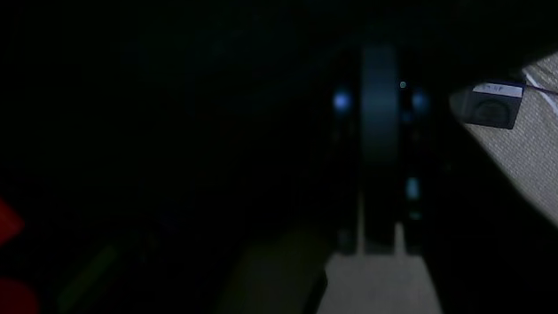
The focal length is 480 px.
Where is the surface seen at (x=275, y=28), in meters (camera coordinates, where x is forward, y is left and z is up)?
(0.130, 0.001, 0.035)

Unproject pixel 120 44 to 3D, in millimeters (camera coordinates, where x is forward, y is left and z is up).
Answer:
(148, 45, 33)

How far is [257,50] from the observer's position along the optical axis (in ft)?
0.440

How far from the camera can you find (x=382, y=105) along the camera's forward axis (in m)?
0.089

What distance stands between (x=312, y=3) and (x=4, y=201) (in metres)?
0.136

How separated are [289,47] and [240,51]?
0.014 metres

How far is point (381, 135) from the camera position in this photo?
0.291ft

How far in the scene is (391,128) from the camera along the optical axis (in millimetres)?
88

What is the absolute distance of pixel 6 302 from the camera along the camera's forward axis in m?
0.178

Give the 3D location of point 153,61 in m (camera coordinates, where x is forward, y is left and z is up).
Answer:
(0.147, 0.035, 0.028)

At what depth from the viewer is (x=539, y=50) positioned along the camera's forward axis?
0.110m

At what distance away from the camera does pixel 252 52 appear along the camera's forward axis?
0.135 metres

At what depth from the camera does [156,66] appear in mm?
148

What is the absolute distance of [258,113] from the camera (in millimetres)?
143
